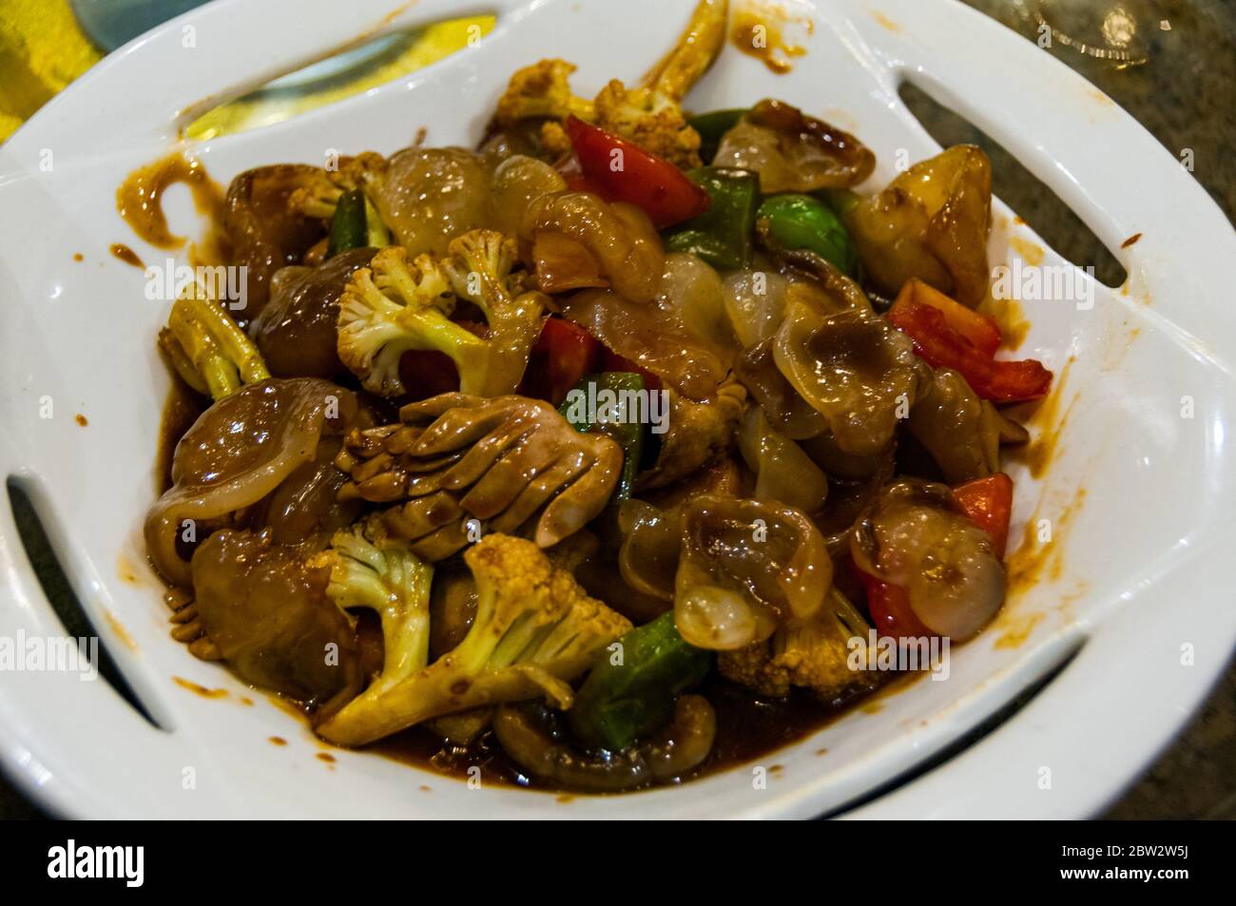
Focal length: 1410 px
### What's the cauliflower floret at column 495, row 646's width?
3.4 cm

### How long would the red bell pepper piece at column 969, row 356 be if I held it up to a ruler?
3.8 cm

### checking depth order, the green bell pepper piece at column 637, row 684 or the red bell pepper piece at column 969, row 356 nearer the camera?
The green bell pepper piece

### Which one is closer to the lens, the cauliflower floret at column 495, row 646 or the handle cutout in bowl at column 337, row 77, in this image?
The cauliflower floret

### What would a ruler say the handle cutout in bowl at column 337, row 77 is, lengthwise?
9.0 cm

